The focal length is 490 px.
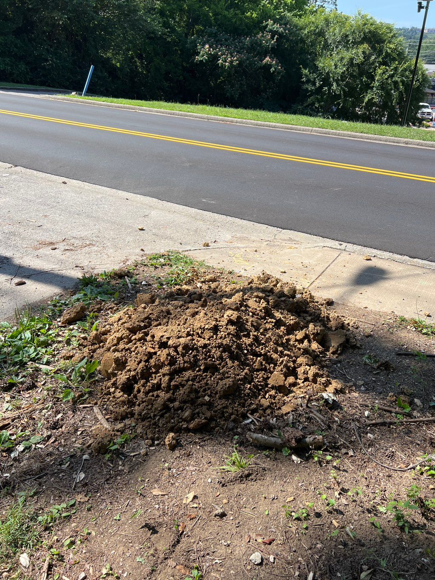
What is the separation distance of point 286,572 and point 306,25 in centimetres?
3248

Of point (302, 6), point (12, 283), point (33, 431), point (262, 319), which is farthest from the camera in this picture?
point (302, 6)

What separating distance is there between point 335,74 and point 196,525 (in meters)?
29.0

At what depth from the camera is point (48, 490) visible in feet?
8.04

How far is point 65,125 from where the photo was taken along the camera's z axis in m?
13.3

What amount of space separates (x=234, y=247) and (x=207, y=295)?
63.0 inches

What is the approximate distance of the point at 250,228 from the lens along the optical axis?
6.08 metres

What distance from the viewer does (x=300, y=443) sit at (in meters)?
2.68

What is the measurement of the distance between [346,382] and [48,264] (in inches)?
122

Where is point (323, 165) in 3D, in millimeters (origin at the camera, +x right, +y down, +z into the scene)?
(2174, -2564, 10062)

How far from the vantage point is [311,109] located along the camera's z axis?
29219mm

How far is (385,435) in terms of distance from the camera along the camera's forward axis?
281 centimetres

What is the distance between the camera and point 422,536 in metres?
2.17

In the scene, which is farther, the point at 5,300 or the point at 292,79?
the point at 292,79

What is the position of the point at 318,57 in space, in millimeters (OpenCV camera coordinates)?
(5926, -13592, 28578)

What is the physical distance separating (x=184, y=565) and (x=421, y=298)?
3.27 meters

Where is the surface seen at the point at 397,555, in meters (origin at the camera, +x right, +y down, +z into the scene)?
(0.77, 1.14, 2.09)

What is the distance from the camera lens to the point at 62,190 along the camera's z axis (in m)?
7.26

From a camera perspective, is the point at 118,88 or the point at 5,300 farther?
the point at 118,88

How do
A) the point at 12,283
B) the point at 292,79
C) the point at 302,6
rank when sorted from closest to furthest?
the point at 12,283, the point at 292,79, the point at 302,6

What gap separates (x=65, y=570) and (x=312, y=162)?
31.1ft

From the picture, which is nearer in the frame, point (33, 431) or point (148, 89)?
point (33, 431)

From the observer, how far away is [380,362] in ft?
11.2
